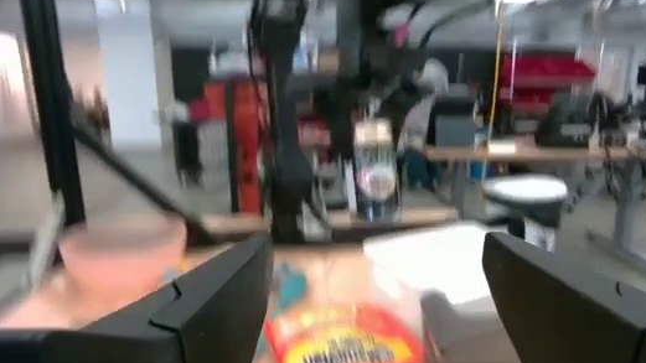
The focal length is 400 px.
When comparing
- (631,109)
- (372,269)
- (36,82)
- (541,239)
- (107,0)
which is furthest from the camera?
(107,0)

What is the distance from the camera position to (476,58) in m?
4.701

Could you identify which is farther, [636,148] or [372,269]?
[636,148]

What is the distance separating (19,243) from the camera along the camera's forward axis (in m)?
0.706

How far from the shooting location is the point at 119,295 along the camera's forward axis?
22.34 inches

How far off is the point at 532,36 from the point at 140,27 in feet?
15.880

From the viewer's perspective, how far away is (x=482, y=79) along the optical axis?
15.418 feet

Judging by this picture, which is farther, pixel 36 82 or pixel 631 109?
pixel 631 109

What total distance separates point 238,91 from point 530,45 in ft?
12.679

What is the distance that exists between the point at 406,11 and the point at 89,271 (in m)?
0.523

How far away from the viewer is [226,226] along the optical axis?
2.599ft

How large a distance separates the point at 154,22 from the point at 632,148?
5068 millimetres

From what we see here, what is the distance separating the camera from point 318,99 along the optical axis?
43.6 centimetres

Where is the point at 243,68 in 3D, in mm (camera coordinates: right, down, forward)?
(-517, -738, 2641)

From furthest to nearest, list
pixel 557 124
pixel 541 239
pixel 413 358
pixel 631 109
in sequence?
pixel 631 109 → pixel 557 124 → pixel 541 239 → pixel 413 358

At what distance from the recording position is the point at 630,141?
7.915 ft

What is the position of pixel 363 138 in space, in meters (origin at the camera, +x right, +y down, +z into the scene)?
(0.046, -0.048, 0.448)

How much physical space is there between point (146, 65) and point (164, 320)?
18.927 feet

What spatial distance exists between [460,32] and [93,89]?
466.4 cm

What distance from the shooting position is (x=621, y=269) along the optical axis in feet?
8.185

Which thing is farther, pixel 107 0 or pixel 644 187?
pixel 107 0

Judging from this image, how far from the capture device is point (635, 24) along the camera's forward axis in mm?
4612

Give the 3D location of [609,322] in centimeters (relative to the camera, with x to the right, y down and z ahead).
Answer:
(4.6, 2.3, 6.2)
